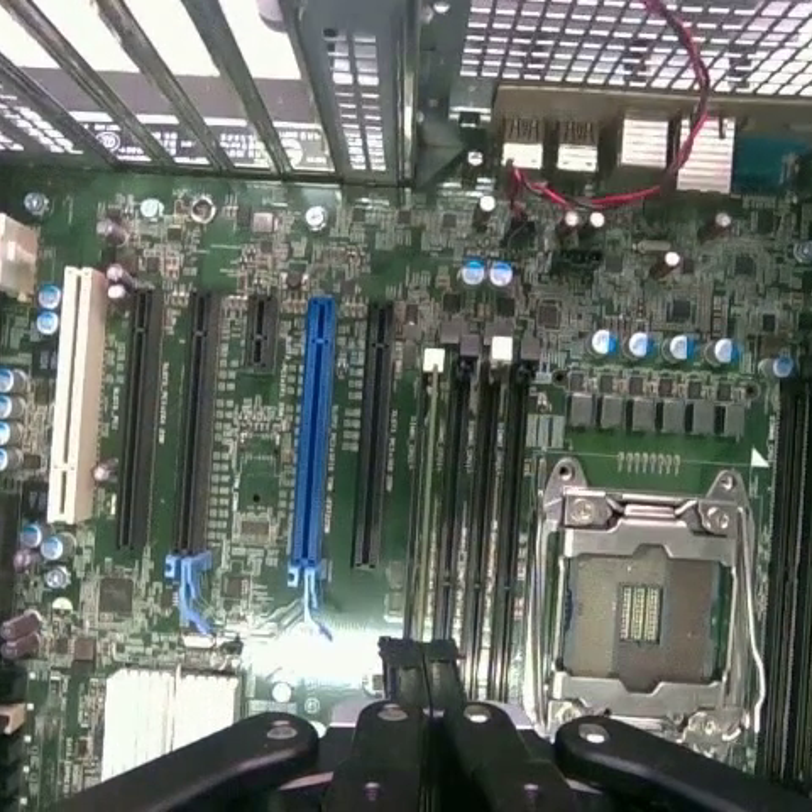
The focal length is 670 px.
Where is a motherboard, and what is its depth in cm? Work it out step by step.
Location: (330, 422)
Endpoints: (15, 489), (773, 499)
Size in pixels = sqrt((773 - 15)**2 + (499 - 489)**2) = 758 px
Physical size ~ 26.5 cm
Depth = focal length * physical size / size in pixels = 670 * 26.5 / 758 = 23.4 cm
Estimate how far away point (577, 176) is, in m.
0.222
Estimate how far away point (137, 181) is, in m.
0.236
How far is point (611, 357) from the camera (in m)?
0.231
